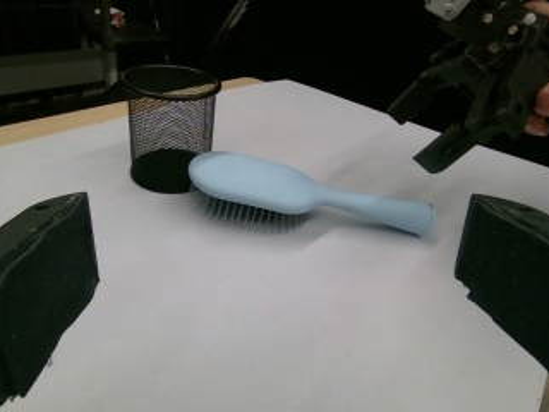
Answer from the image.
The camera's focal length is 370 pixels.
**Which of the surface at x=354, y=181 and the surface at x=167, y=193 is the camera farther from?**
surface at x=354, y=181

**Which of the surface at x=316, y=102 and the surface at x=359, y=388 is the camera farther from?**
surface at x=316, y=102

**Which of the surface at x=297, y=146 and the surface at x=223, y=363 is the camera farther from?**
surface at x=297, y=146

**How far does the camera sit from the surface at x=385, y=318 in millimetres? Leave out the unit.**
270

**How far apart, point to point, are the surface at x=354, y=181 and the surface at x=167, y=193 in millimetres? Leave out the unit.**
210

**The surface at x=385, y=318 from the surface at x=223, y=363, distance in millimetres? Leave out the unit.**
120

**Estimate how far the surface at x=316, y=102 lies from the surface at x=297, y=146 in the physical scene. In millimetres, please. Leave out the unit.**
191

